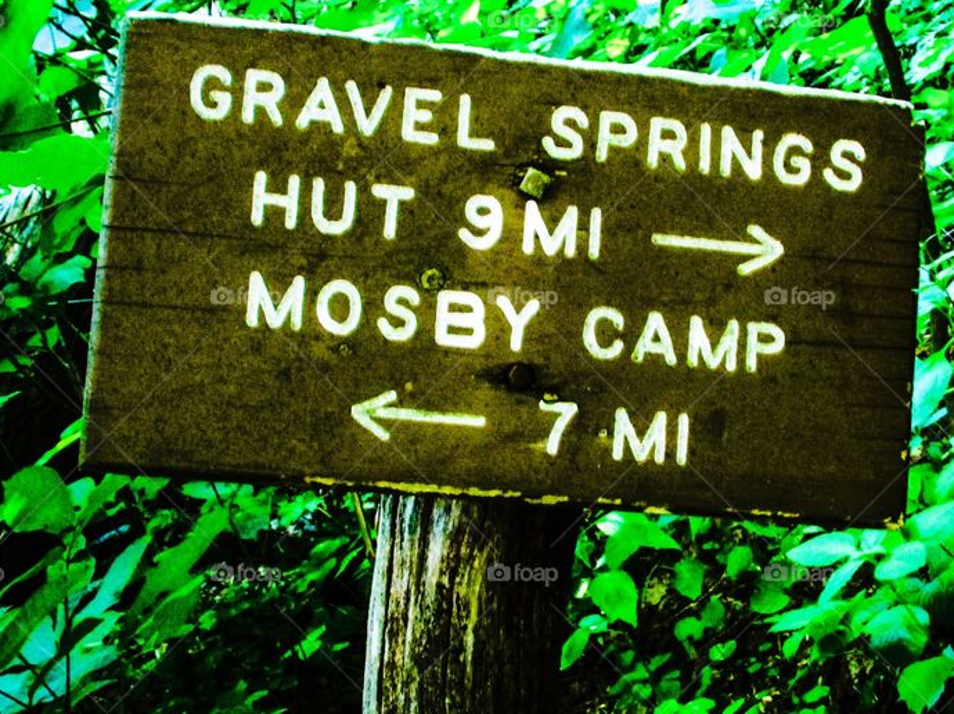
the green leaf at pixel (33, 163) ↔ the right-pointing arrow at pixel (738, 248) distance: 39.2 centimetres.
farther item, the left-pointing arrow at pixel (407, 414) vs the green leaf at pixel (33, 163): The green leaf.
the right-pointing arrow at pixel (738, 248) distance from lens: 63.4 centimetres.
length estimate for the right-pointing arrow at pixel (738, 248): 6.6 centimetres.
